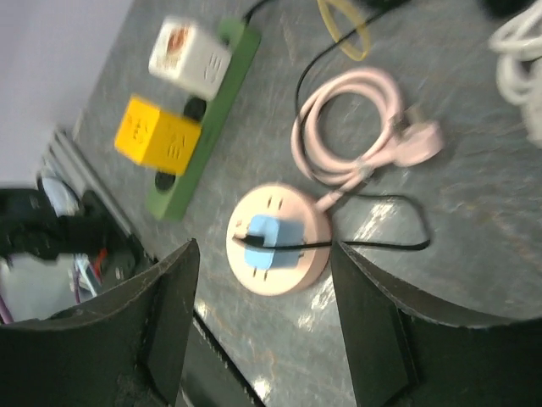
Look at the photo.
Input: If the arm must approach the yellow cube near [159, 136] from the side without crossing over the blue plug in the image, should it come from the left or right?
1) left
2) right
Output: 1
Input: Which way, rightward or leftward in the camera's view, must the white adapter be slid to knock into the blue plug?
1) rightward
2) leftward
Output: 1
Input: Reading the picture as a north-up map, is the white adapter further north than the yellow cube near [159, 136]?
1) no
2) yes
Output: 2
